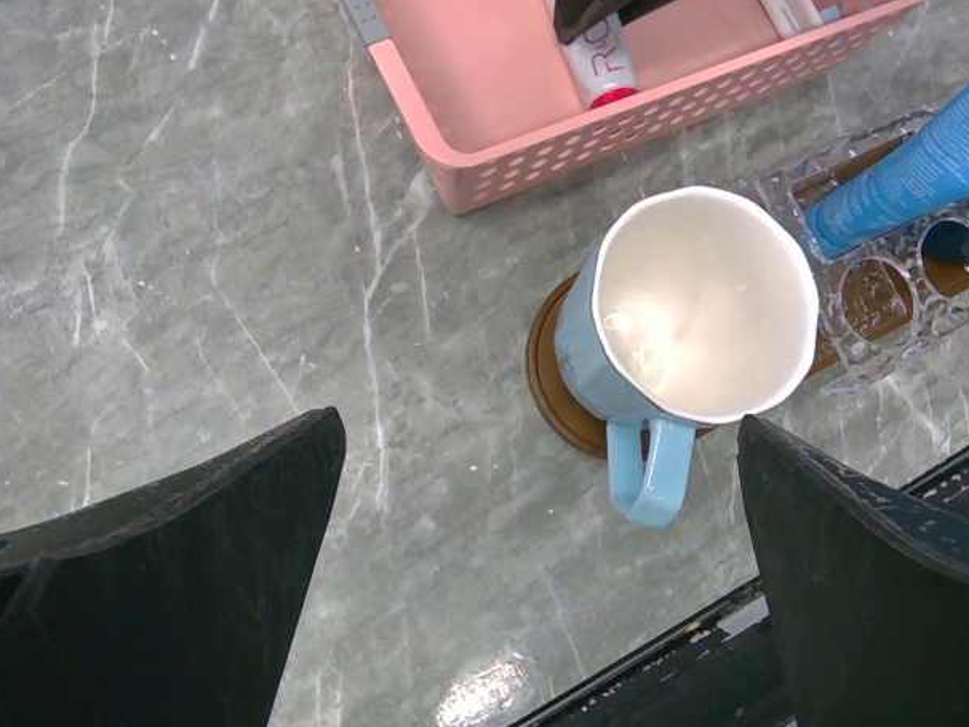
[request] Estimate the left/right move needed to align the gripper with the light-blue mug at (688, 318).
[reply] Right by 6.2 centimeters
[request] How much farther forward along the tool axis is the tray at (451, 16) than the fingertips?
[reply] 30.5 centimeters
[request] How far do I shift left or right to line up with the paler toothpaste tube at (598, 59)?
[reply] Right by 2.1 centimeters
[request] Should the hand be moved left or right to match up with the tray at (451, 16)?
[reply] Left
